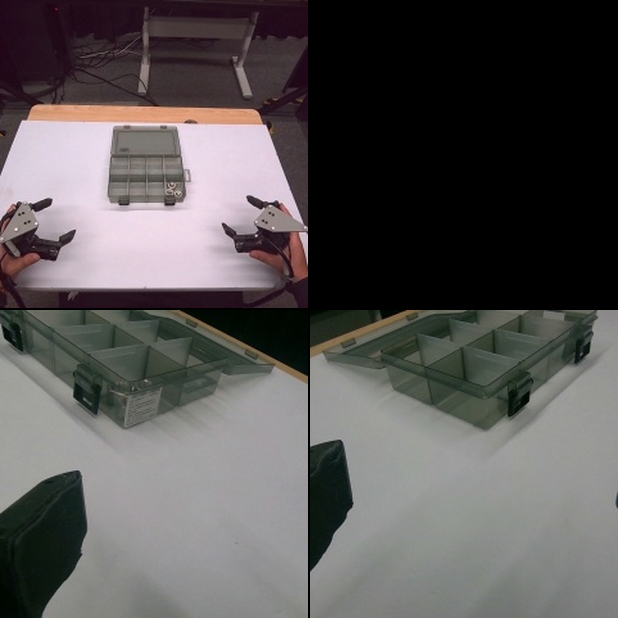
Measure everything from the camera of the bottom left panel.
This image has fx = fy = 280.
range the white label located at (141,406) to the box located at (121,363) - 5 cm
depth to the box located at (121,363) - 24 cm
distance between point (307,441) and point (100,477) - 20 cm
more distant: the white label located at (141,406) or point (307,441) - point (307,441)
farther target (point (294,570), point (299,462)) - point (299,462)
